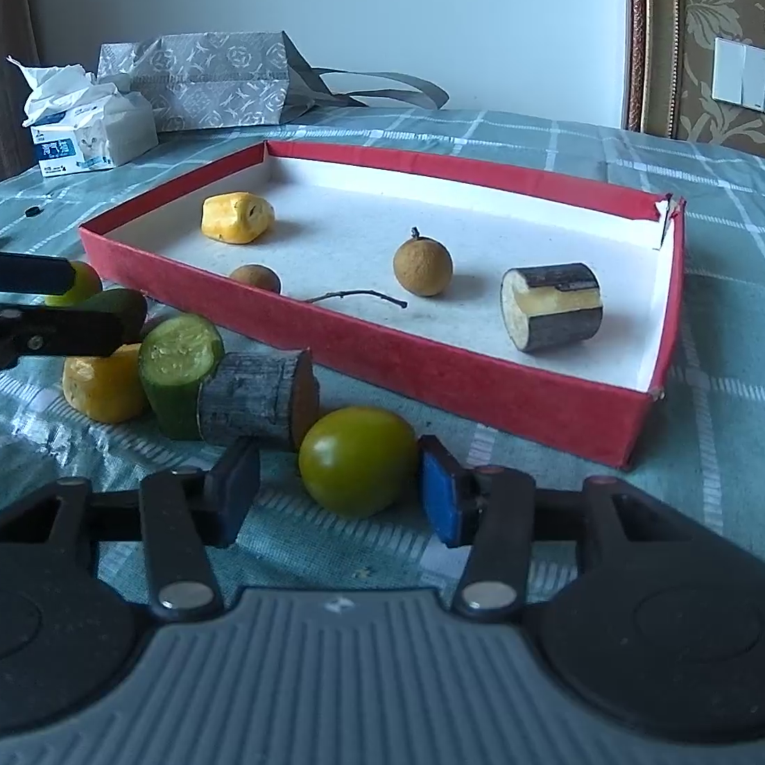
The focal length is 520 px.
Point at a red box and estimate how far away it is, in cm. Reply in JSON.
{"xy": [512, 392], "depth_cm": 16.0}
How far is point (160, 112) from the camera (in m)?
0.595
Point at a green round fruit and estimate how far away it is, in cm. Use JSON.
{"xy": [357, 460], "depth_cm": 14.0}
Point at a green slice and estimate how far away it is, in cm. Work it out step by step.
Position in the image: (180, 354)
Edge pixels: (160, 428), (192, 314)
Size in the image = √((192 − 160)² + (428 − 314)²) = 118 px
Actual size ≈ 4.4 cm
Depth = focal length × actual size / size in the image = 520 × 4.4 / 118 = 19.4 cm
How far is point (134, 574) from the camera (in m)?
0.128
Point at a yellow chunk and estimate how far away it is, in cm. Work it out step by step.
Position in the image: (230, 216)
Edge pixels: (237, 192), (237, 243)
Size in the image = 243 − 192 = 51 px
Actual size ≈ 3.1 cm
Depth = focal length × actual size / size in the image = 520 × 3.1 / 51 = 31.6 cm
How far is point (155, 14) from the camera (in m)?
0.860
